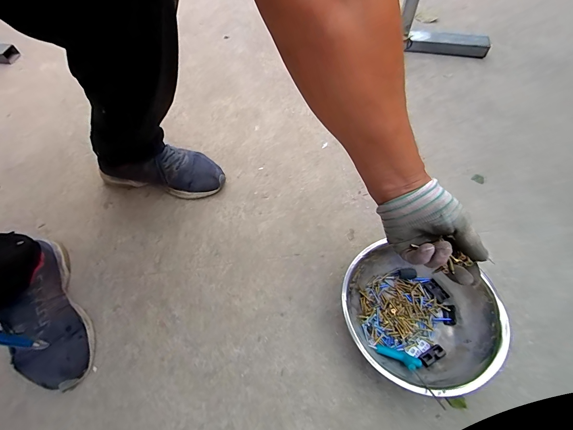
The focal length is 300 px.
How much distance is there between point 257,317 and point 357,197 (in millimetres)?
325

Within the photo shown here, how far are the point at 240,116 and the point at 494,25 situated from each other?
95.5 cm

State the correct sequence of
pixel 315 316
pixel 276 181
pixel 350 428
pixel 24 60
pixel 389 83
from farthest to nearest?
pixel 24 60, pixel 276 181, pixel 315 316, pixel 350 428, pixel 389 83

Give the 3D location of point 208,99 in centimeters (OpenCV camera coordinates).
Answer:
(-22.2, -32.9, 85.1)

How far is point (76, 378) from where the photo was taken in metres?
0.475

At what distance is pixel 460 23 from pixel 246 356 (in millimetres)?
1406

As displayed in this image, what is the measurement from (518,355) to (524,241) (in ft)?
0.765

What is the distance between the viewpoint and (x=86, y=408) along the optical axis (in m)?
0.465

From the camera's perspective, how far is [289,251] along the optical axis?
594 millimetres

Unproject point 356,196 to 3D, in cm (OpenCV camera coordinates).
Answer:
(15.3, -4.1, 65.4)

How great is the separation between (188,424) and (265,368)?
0.136 m

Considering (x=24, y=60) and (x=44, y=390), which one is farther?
(x=24, y=60)

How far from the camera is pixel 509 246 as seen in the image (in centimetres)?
61.5

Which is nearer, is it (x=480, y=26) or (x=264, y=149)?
(x=264, y=149)

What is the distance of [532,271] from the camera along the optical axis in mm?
576

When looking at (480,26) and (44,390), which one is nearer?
(44,390)

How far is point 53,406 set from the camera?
465mm

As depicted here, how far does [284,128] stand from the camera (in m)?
0.767

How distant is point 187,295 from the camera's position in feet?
1.824

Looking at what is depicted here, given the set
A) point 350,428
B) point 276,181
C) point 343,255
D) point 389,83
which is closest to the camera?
point 389,83

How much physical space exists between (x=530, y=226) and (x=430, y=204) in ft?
1.384

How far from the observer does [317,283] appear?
0.560 metres

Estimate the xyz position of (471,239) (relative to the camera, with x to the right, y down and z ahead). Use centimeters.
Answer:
(22.4, 2.9, 36.2)
